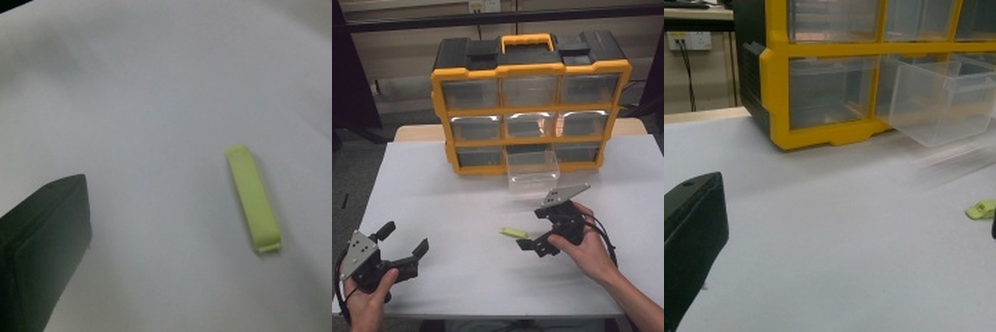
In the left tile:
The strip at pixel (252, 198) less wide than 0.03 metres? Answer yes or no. Yes
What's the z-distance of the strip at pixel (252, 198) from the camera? Roughly 15.6 centimetres
